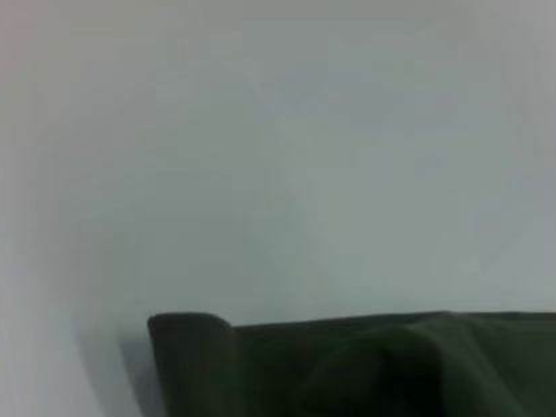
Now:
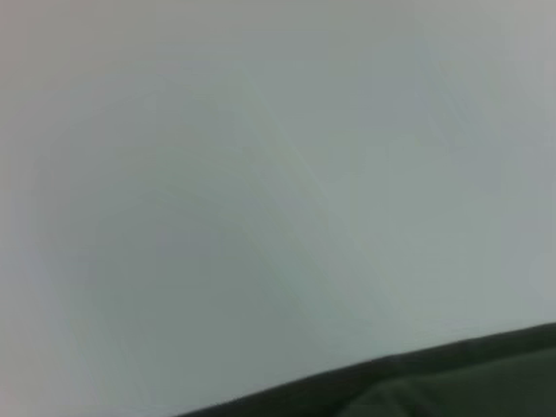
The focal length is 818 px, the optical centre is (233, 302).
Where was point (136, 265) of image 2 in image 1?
[228, 200]
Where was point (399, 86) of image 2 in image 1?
[466, 93]
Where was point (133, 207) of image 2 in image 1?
[229, 152]
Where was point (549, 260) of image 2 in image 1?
out of view
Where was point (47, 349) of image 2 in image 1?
[150, 253]
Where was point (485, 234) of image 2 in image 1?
[534, 230]
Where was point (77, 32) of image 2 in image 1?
[189, 1]
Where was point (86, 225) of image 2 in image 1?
[188, 159]
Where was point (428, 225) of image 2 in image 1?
[485, 213]
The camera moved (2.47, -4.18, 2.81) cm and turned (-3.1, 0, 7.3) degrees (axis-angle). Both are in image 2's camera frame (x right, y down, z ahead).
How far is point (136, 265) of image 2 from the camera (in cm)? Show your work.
Match in image 1: (228, 200)
Lens distortion: small
Corrected for the turn = (228, 200) rotated by (3.1, 0, -7.3) degrees = (212, 156)
Parallax in y = 156 - 265 = -109 px
Pixels from centre = 156 - 302 = -146 px
Depth = (focal length × move down - pixels from centre × move ahead) / parallax = (818 × (-4.18) - (-146) × 2.81) / (-109) = (-3419.24 - (-410.26)) / (-109) = -3008.98 / (-109) = 27.6 cm
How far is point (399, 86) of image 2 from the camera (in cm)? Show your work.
Match in image 1: (466, 93)
Lens distortion: small
Corrected for the turn = (466, 93) rotated by (3.1, 0, -7.3) degrees = (438, 17)
Parallax in y = 17 - 86 = -69 px
Pixels from centre = 17 - 302 = -285 px
Depth = (focal length × move down - pixels from centre × move ahead) / parallax = (818 × (-4.18) - (-285) × 2.81) / (-69) = (-3419.24 - (-800.85)) / (-69) = -2618.39 / (-69) = 37.9 cm
